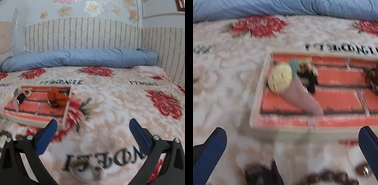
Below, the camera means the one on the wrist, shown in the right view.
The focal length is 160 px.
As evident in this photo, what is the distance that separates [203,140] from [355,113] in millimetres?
277

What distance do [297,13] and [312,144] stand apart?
0.677 meters

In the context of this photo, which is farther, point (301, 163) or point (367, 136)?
point (301, 163)

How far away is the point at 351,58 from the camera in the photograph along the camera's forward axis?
397 mm

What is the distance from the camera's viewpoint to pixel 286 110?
29.0cm

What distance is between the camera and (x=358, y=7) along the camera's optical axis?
0.682 metres

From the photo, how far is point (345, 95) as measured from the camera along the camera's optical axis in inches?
12.53

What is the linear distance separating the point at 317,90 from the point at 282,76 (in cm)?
8.1

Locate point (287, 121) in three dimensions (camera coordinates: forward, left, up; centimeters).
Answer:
(26.9, -0.3, -4.9)

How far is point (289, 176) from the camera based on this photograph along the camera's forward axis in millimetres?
205

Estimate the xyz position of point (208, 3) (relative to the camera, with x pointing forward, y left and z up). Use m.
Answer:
(0.685, 0.417, 0.465)

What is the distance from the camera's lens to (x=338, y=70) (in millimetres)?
382

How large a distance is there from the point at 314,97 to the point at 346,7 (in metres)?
0.625

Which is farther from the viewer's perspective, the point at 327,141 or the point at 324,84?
the point at 324,84

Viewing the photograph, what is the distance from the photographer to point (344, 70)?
0.384m

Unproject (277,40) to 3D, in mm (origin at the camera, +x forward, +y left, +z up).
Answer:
(519, 27, 172)

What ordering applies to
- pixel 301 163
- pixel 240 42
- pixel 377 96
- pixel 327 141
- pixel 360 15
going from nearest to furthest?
pixel 301 163 → pixel 327 141 → pixel 377 96 → pixel 240 42 → pixel 360 15

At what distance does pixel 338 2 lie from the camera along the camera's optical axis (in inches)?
27.00

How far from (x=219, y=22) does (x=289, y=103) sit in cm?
64.3

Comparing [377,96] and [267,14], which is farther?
[267,14]

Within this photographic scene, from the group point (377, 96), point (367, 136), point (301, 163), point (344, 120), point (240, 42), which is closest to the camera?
point (367, 136)

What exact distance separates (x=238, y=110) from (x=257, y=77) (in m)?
0.101

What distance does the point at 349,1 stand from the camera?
686mm
